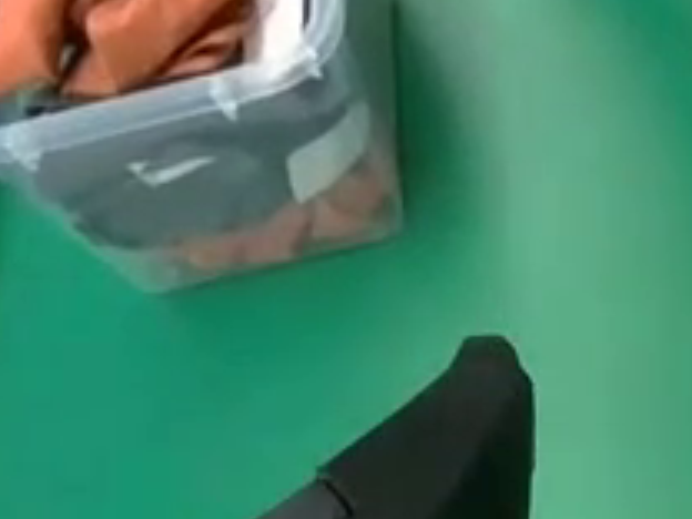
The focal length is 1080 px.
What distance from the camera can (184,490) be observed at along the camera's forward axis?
0.54 meters

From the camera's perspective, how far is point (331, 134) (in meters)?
0.51

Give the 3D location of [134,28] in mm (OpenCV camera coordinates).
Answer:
(-88, -101, 498)

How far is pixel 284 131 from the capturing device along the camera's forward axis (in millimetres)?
497

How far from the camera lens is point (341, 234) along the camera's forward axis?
22.45 inches

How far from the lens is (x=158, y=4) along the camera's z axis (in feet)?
1.65

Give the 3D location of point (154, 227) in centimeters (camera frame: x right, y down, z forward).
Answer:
(-8.7, -1.6, 54.9)

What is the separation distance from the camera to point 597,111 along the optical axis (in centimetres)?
57.2

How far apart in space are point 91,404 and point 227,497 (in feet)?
0.33

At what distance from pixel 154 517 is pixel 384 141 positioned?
0.686 ft

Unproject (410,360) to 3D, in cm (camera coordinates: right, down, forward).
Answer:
(3.3, 4.9, 53.2)

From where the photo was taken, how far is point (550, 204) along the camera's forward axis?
21.67 inches

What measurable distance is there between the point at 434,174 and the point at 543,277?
0.317ft

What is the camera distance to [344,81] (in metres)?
0.50

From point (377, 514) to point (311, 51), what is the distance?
0.39m

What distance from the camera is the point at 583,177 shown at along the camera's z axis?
0.55 metres
